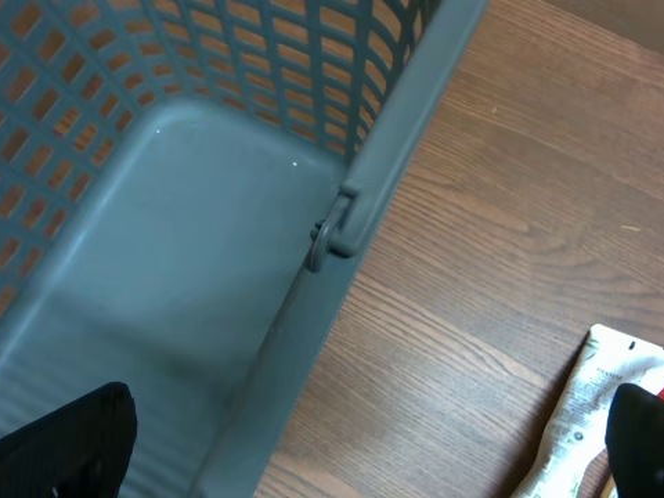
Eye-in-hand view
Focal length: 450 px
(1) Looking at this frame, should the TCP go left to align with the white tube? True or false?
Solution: False
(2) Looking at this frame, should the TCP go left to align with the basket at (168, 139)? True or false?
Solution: True
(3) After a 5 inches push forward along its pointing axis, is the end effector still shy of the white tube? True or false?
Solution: True
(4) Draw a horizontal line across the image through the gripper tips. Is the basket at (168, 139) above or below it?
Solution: Above
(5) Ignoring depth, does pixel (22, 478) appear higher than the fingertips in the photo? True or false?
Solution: False
